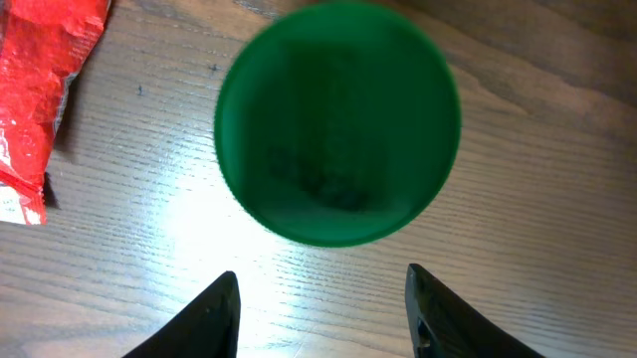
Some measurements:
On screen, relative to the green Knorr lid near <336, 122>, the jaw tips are lower.
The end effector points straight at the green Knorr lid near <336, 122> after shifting 0.5 cm right and 5.0 cm up.
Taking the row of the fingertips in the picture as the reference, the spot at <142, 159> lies above it.
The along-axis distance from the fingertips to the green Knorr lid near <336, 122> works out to 0.7 cm.
